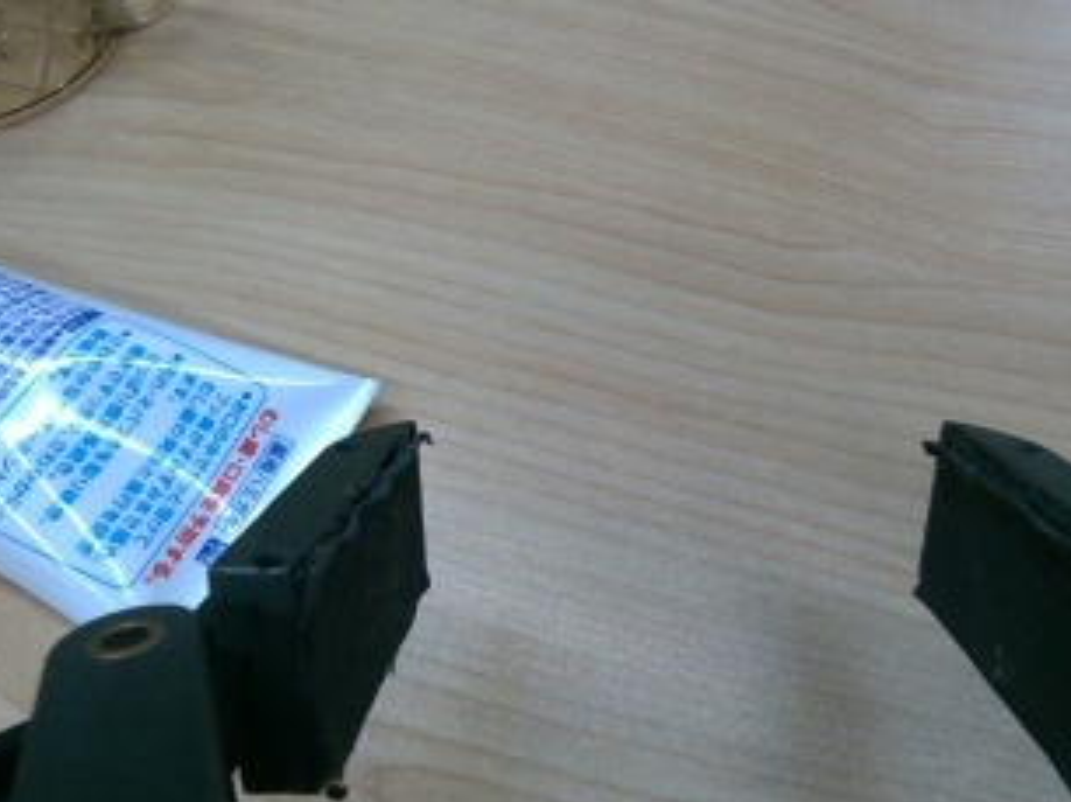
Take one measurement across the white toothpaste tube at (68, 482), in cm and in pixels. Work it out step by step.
Physical size ≈ 5.1 cm
Endpoints: (34, 594), (121, 309)
Size in the image = √((121 - 34)² + (594 - 309)²) = 298 px
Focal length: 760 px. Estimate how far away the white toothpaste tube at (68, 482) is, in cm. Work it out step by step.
Distance from the camera = focal length × physical size / size in the image = 760 × 5.1 / 298 = 13.0 cm
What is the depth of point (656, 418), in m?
0.148
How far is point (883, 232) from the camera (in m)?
0.171
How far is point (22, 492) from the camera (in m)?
0.122
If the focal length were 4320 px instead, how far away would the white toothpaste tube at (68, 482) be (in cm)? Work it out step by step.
Distance from the camera = focal length × physical size / size in the image = 4320 × 5.1 / 298 = 73.9 cm
